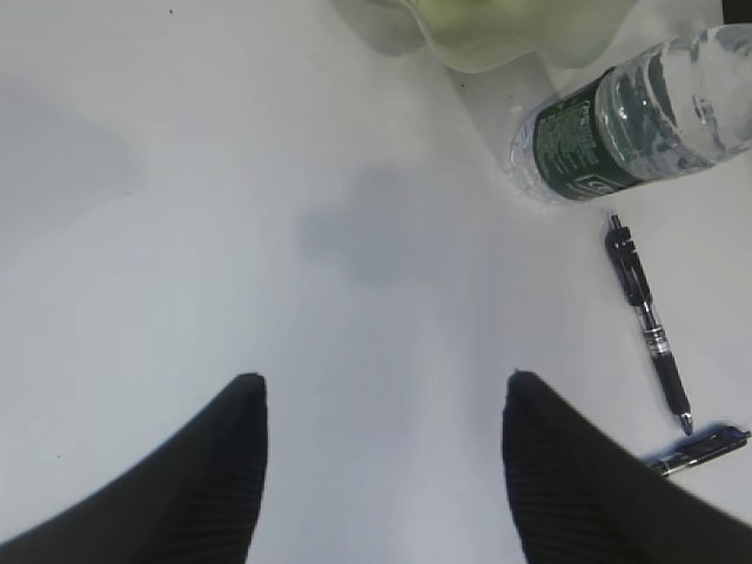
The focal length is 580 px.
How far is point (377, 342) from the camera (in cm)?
31.3
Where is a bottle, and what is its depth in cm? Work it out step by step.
Location: (666, 114)
Edges: (621, 65), (655, 180)
Size in pixels = √((655 − 621)² + (180 − 65)²) = 120 px
Real size ≈ 5.5 cm
Depth = focal length × real size ÷ size in pixels = 580 × 5.5 ÷ 120 = 26.6 cm
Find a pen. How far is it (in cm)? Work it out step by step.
Location: (623, 253)
Edges: (610, 216), (685, 433)
Size in pixels = √((685 − 610)² + (433 − 216)²) = 230 px
Real size ≈ 14.6 cm
Depth = focal length × real size ÷ size in pixels = 580 × 14.6 ÷ 230 = 36.8 cm
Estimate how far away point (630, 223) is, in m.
0.374
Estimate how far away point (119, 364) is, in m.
0.273
